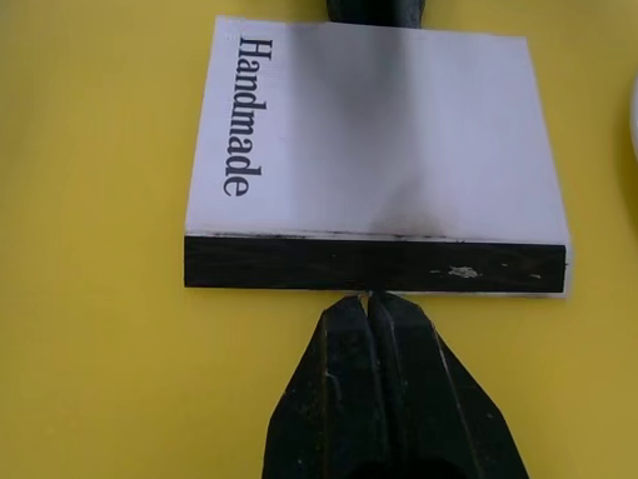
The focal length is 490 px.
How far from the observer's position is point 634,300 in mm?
109

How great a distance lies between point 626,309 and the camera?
4.26 inches

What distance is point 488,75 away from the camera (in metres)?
0.128

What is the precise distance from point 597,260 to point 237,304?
0.273ft

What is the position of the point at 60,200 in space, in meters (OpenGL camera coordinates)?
(-0.057, 0.008, -0.108)

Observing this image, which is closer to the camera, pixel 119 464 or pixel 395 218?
pixel 119 464

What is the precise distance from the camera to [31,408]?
0.089m

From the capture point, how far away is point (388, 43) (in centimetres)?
13.0

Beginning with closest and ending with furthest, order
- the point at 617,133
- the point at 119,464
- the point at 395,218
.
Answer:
the point at 119,464 < the point at 395,218 < the point at 617,133

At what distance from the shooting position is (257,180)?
10.8 centimetres

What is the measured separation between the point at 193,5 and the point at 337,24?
41 mm

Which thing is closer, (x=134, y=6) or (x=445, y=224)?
(x=445, y=224)

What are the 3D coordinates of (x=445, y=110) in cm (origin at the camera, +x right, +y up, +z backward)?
(3.1, 3.2, -12.1)

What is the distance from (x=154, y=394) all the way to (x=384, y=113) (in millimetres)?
81

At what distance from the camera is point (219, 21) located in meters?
0.130

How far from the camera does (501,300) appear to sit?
0.349ft

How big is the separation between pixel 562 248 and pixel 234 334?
0.074 meters

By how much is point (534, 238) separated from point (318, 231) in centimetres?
4.8

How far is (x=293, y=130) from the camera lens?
0.115 meters

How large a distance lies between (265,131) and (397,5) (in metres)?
0.054

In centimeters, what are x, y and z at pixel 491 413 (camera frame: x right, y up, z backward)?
(2.4, -2.4, -6.6)

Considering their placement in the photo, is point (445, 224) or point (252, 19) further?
point (252, 19)

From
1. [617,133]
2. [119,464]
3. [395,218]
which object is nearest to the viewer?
[119,464]
